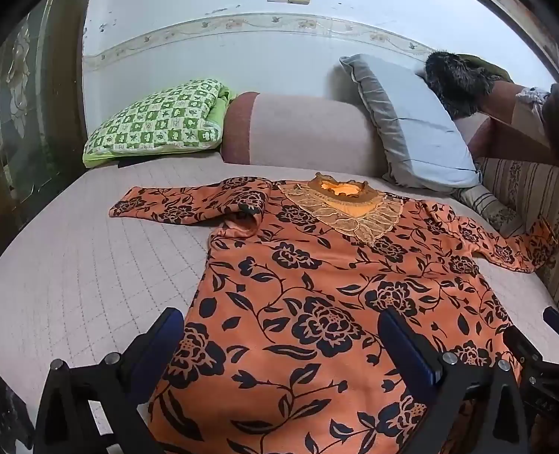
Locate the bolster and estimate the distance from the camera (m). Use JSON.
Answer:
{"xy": [299, 128], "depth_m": 0.665}

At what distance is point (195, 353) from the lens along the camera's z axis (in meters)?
0.175

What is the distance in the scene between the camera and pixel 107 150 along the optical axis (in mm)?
568

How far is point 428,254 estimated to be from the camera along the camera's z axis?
1.169ft

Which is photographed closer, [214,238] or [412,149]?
[214,238]

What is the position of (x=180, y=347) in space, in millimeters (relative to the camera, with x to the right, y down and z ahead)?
(-93, 110, 177)

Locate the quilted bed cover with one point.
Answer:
(75,285)

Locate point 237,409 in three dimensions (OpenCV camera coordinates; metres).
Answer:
(-0.036, 0.149, 0.142)

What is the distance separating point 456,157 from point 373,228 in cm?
49.1

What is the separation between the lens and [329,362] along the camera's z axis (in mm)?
186

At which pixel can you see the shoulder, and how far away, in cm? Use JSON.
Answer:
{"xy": [253, 191], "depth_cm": 40.2}

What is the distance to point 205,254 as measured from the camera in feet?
1.075

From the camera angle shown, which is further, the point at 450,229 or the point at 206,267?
the point at 450,229

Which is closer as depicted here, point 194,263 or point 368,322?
point 368,322

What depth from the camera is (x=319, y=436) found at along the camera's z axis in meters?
0.129

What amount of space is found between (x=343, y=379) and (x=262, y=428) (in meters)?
0.086

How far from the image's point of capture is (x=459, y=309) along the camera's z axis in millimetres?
235

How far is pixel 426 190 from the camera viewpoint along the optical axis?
0.626 meters

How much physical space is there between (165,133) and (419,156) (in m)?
0.741

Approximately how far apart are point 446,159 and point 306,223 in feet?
1.745
